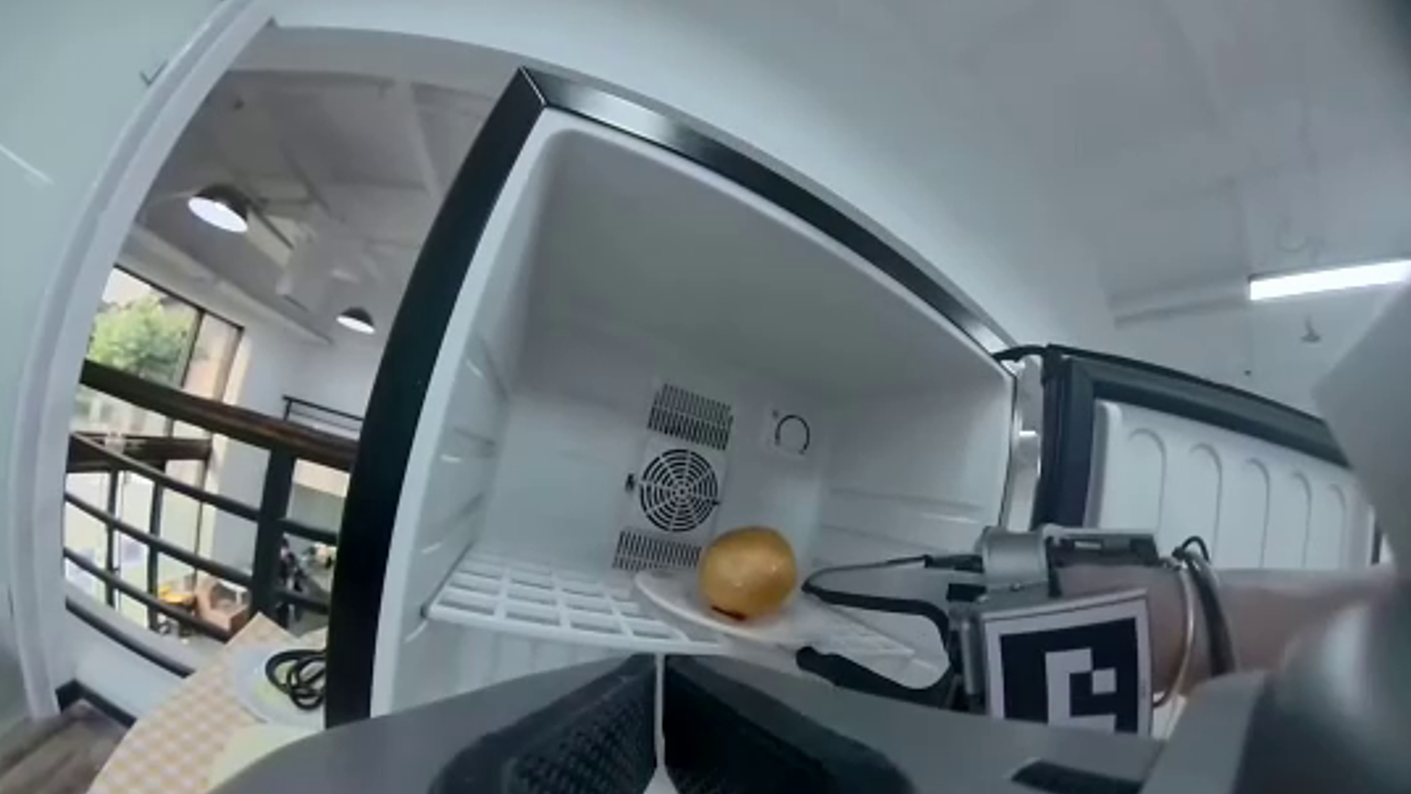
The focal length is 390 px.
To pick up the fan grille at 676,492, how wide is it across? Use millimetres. 85mm
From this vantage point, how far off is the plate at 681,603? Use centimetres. 26.6cm
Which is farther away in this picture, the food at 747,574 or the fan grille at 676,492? the fan grille
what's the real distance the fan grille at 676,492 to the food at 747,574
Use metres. 0.144m
